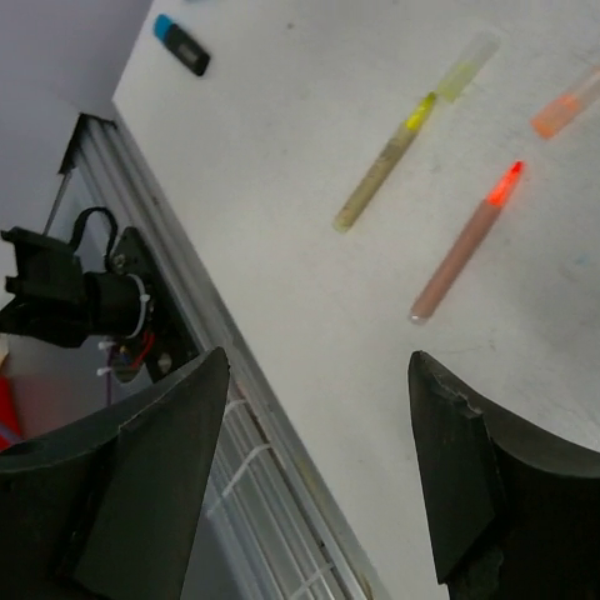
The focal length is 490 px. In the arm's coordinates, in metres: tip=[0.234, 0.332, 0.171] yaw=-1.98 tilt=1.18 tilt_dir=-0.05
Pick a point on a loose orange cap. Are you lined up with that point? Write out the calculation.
Loose orange cap: at (575, 100)
Spot straight below the gripper: (510, 373)
Offset right in the image ≈ 0.046 m
Offset up in the image ≈ 0.135 m
Image right, in the arm's axes = (cos(yaw), sin(yaw)) = (cos(-1.98), sin(-1.98)) = (-0.398, -0.917)
Image up, in the arm's axes = (-sin(yaw), cos(yaw)) = (0.917, -0.398)
Move = offset right × image right + offset up × image up = 0.046 × (-0.398, -0.917) + 0.135 × (0.917, -0.398) = (0.105, -0.096) m
Target = tip + move = (0.234, 0.332) + (0.105, -0.096) = (0.339, 0.236) m
Distance to move = √(0.105² + (-0.096)²) = 0.142 m
Lined up (within 0.02 m)? 0.142 ≥ 0.02, so no
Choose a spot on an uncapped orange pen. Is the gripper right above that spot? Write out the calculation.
Uncapped orange pen: at (464, 245)
Spot straight below the gripper: (510, 373)
Offset right in the image ≈ -0.016 m
Offset up in the image ≈ 0.070 m
Image right, in the arm's axes = (cos(yaw), sin(yaw)) = (cos(-1.98), sin(-1.98)) = (-0.398, -0.917)
Image up, in the arm's axes = (-sin(yaw), cos(yaw)) = (0.917, -0.398)
Move = offset right × image right + offset up × image up = -0.016 × (-0.398, -0.917) + 0.070 × (0.917, -0.398) = (0.071, -0.013) m
Target = tip + move = (0.234, 0.332) + (0.071, -0.013) = (0.305, 0.319) m
Distance to move = √(0.071² + (-0.013)²) = 0.072 m
Lined up (within 0.02 m)? 0.072 ≥ 0.02, so no
